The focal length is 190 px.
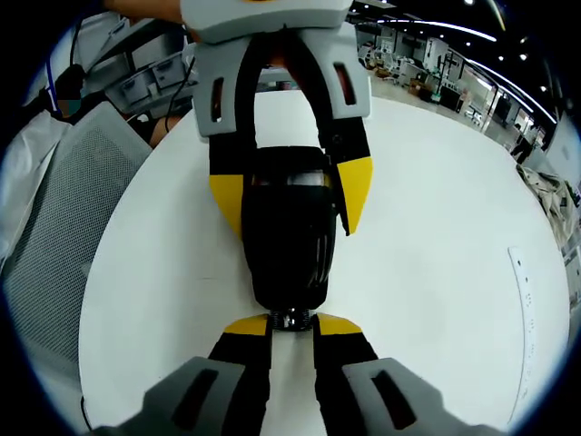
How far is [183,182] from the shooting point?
20.9 centimetres

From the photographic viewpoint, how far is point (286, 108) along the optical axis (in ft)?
1.051

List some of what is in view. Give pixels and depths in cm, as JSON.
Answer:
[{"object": "tape measure", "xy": [289, 238], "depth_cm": 8.2}]

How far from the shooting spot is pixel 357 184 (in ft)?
0.327

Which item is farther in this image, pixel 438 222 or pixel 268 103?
pixel 268 103

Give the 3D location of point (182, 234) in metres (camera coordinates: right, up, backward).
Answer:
(-0.108, -0.010, -0.166)

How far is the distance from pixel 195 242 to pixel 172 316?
2.81 inches

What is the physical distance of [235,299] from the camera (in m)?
0.134

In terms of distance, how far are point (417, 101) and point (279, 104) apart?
3823mm

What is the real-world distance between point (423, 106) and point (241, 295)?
3.926m

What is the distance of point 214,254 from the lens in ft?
0.507

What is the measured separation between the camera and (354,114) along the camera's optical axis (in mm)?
85

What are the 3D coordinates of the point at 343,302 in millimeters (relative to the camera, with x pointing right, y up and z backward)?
(37, -58, -131)

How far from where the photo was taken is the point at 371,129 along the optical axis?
27.5cm

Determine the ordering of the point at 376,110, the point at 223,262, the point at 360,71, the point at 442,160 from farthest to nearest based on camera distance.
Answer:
the point at 376,110
the point at 442,160
the point at 223,262
the point at 360,71

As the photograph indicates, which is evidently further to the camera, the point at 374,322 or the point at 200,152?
the point at 200,152

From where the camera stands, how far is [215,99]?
0.277 feet

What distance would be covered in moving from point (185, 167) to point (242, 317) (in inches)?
8.27
